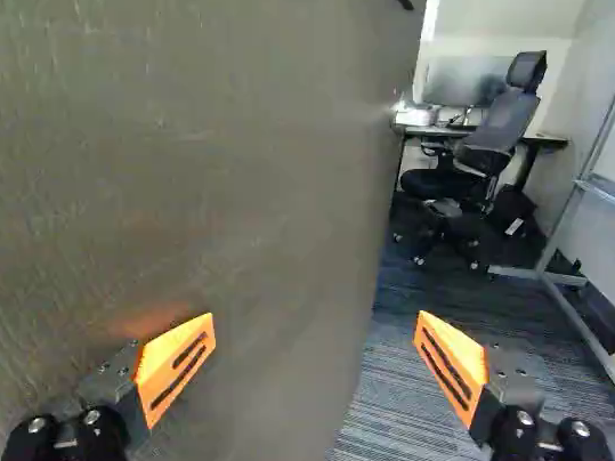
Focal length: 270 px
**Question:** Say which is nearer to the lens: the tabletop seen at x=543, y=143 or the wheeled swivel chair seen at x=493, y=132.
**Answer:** the wheeled swivel chair

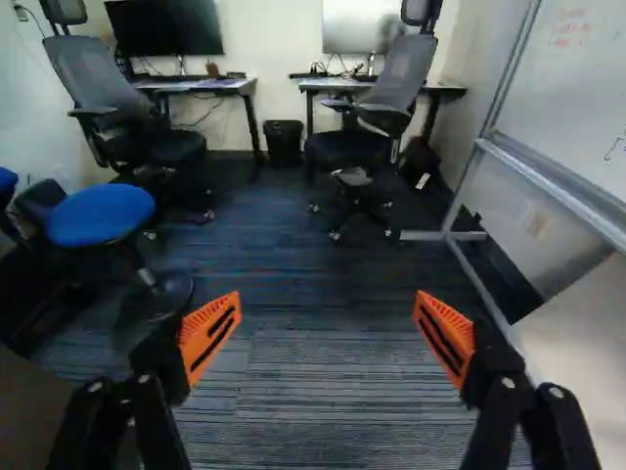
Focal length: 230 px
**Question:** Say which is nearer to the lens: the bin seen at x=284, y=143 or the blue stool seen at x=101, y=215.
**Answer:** the blue stool

